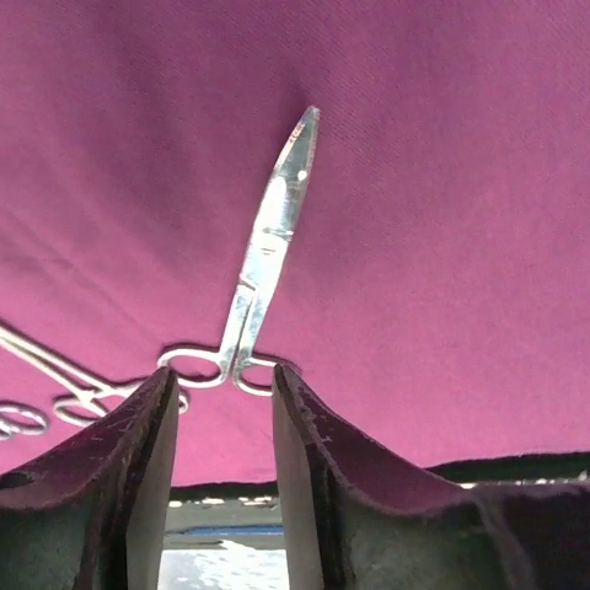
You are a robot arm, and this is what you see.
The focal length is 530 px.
Tell me how much farther the gripper must advance to line up with the purple cloth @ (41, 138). No need to be exact.
3 cm
Sighting down the gripper, is the scissors @ (232, 357) within 1.4 cm of that line?
A: Yes B: No
B
how far forward along the approach axis is the scissors @ (232, 357) relative to the finger tips
A: 1 cm B: 3 cm
B
